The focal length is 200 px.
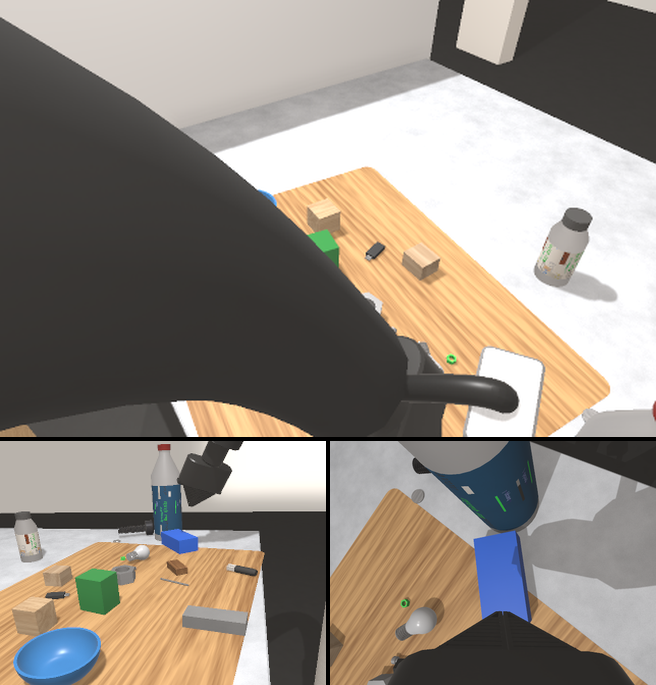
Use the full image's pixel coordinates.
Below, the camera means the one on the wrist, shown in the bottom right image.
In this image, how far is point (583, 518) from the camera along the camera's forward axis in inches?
8.43

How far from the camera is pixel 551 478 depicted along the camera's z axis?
22.9cm

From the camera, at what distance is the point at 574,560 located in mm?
212

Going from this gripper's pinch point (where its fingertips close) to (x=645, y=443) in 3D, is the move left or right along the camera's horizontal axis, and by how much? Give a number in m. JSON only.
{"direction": "right", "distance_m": 0.674}

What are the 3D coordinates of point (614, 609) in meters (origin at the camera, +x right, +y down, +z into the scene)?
(0.118, 0.045, 0.197)

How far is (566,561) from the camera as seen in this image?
0.21 m

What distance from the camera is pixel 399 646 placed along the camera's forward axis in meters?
0.26

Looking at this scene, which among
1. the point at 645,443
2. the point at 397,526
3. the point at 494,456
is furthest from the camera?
the point at 645,443

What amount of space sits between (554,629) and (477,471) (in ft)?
0.56

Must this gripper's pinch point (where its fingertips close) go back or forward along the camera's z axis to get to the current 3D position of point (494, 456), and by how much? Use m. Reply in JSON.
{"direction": "back", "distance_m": 0.026}

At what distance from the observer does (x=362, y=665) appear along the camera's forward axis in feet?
0.89

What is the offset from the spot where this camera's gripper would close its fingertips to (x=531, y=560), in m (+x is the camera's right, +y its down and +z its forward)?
(0.037, -0.037, 0.093)

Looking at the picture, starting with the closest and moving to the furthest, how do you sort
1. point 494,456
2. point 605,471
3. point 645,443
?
point 494,456
point 605,471
point 645,443

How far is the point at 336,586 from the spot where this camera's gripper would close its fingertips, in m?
0.29

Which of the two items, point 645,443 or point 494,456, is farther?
point 645,443

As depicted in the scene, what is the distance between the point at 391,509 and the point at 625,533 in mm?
296

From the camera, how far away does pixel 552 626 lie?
8.28 inches

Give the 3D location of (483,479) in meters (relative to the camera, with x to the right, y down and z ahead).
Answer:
(-0.006, -0.049, 0.119)

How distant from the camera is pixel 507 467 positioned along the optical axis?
120mm

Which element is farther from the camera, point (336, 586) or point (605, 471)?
point (336, 586)

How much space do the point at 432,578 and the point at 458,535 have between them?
6.4 cm

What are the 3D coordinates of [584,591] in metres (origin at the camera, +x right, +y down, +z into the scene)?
(0.093, 0.029, 0.206)

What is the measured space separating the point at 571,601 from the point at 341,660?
0.32 meters

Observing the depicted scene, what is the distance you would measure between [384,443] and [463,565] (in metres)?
0.23

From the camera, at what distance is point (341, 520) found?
0.32 metres

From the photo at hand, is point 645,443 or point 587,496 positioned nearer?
point 587,496

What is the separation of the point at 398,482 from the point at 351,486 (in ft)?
0.30
